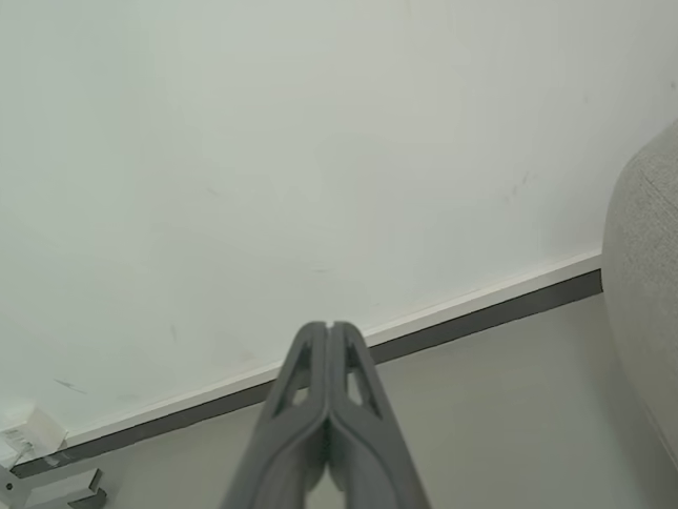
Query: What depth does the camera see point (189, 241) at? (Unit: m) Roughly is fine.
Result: 0.74 m
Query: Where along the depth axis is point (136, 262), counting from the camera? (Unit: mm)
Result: 765 mm
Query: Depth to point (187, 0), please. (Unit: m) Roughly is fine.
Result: 0.58 m
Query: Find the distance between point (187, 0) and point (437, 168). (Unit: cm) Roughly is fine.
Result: 34 cm
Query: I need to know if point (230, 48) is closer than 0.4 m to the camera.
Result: no
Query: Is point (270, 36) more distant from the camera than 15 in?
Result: yes
